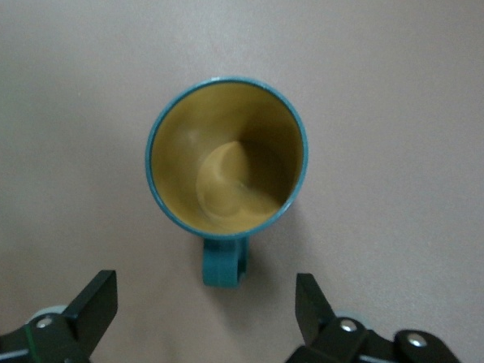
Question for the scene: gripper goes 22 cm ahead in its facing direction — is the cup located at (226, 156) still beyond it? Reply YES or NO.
NO
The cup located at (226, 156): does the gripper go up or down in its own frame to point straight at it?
Shift up.
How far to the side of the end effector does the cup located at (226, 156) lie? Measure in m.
Just about 0.010 m right.
